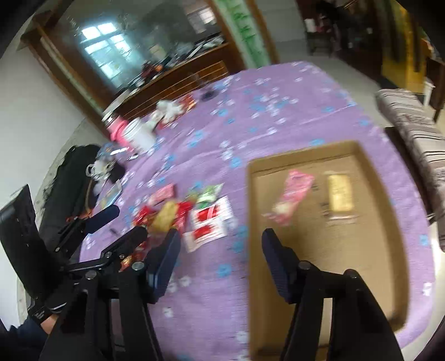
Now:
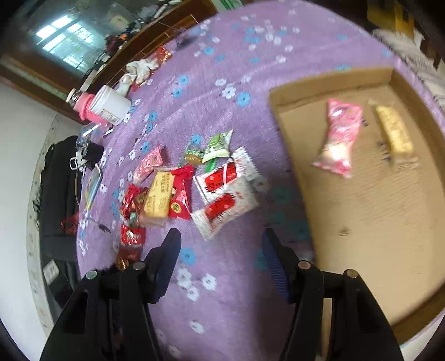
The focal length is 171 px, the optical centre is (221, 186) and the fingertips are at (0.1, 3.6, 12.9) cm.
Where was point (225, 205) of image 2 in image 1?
[207, 231]
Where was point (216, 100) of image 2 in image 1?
[216, 159]
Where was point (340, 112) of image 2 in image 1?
[294, 180]
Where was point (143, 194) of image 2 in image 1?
[153, 214]
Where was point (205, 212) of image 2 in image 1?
[192, 234]
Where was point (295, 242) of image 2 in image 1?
[245, 263]
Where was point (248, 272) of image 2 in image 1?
[212, 278]
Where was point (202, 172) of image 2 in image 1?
[197, 208]
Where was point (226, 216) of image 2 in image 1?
[205, 238]
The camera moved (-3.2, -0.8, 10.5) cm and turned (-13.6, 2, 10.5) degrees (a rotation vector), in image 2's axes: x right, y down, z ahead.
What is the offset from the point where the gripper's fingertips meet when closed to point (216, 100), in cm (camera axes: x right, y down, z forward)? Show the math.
In image 1: (216, 159)
Lens distortion: too large to triangulate
Depth by eye ≈ 24.1 cm
Right of the camera ≈ -0.8 cm
Down from the camera ≈ -13.4 cm
Offset = (right, down, depth) − fingertips = (-0.8, -13.4, 24.1) − (0.1, 3.6, 12.9) = (-0.9, -17.0, 11.2) cm
Is that point where the fingertips would close? no
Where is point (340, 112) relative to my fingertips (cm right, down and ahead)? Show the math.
In image 1: (294, 180)
Lens distortion: too large to triangulate
Depth by eye ≈ 14.0 cm
Right of the camera ≈ 13.1 cm
Down from the camera ≈ -8.2 cm
Offset = (right, down, depth) − fingertips = (13.1, -8.2, 14.0) − (0.1, 3.6, 12.9) = (13.0, -11.8, 1.1) cm
Is that point where the fingertips would close? no
